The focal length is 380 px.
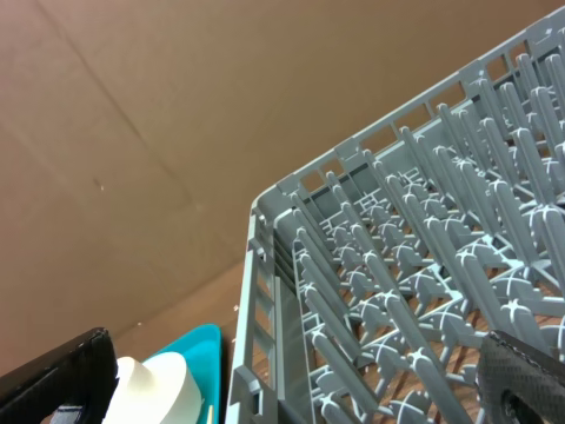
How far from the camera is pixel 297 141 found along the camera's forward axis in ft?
1.943

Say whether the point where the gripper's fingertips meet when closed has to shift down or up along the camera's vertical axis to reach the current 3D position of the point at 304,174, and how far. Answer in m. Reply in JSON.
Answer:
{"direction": "up", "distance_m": 0.086}

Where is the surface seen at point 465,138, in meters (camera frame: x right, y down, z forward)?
(0.230, -0.092, 0.468)

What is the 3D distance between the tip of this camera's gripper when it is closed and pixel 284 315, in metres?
0.275

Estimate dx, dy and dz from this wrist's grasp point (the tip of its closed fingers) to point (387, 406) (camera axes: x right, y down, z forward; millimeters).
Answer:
(72, 105, 175)

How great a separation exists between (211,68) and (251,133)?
107 millimetres

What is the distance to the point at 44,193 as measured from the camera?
23.36 inches

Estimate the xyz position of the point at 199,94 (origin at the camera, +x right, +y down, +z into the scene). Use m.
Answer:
(-0.120, -0.170, 0.557)

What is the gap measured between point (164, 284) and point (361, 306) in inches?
16.86

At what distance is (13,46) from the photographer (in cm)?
51.4

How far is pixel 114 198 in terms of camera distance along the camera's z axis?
605 mm

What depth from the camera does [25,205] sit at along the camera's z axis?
23.57 inches

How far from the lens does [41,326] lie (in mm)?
686

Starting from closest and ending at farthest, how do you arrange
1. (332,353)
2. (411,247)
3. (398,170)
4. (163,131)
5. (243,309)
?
(332,353) < (243,309) < (411,247) < (398,170) < (163,131)

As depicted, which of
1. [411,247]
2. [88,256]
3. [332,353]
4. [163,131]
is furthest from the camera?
[88,256]

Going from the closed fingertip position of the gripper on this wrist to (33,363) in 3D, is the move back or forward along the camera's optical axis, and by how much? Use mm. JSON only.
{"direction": "back", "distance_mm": 20}

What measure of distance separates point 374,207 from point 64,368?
0.424 metres

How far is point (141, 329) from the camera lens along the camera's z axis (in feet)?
2.192

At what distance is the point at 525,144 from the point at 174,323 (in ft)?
1.751

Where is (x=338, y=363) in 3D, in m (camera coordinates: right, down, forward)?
(0.037, 0.100, 0.252)

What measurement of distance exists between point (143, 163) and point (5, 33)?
0.234 m

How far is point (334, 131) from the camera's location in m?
0.590

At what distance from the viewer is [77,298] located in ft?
2.190

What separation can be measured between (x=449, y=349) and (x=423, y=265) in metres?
0.102

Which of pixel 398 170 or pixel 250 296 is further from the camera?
pixel 398 170

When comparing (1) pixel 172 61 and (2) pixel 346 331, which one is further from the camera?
(1) pixel 172 61

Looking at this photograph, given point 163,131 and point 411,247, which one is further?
point 163,131
